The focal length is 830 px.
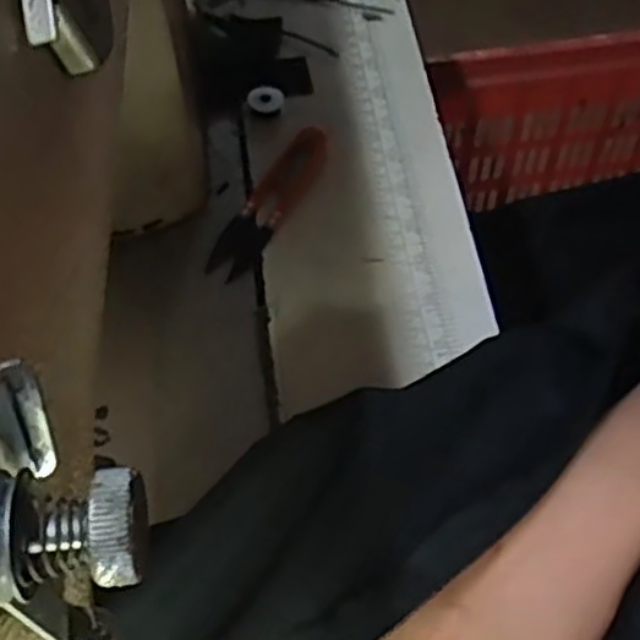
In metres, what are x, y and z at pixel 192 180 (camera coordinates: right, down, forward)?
(-0.064, -0.071, 0.427)

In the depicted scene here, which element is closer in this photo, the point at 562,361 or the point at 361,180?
the point at 562,361

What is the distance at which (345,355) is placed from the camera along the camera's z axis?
390mm

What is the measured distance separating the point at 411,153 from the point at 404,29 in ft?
0.338

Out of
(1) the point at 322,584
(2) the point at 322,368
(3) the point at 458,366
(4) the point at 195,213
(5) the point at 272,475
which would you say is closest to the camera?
(1) the point at 322,584

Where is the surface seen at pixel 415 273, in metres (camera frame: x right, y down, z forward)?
(0.048, -0.023, 0.415)

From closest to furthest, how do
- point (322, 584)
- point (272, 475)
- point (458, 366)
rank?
point (322, 584) < point (272, 475) < point (458, 366)

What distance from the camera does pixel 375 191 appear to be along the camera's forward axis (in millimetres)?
447

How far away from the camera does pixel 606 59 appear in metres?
0.838

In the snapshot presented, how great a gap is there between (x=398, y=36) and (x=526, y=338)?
24.2cm

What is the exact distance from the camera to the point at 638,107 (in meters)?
0.907

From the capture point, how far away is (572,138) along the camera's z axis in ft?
3.037

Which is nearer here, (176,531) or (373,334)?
(176,531)

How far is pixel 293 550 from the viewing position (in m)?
0.276

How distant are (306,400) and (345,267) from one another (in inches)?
3.04

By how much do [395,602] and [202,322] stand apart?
0.179m

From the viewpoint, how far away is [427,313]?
40.1 cm

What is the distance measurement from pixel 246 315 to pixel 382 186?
10.8 cm

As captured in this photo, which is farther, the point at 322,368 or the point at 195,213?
the point at 195,213

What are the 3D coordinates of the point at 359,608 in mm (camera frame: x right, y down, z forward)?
(12, 92, 263)

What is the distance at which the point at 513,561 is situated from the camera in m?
0.275

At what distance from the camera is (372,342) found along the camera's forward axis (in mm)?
394

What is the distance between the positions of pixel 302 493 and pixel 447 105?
66.7 centimetres
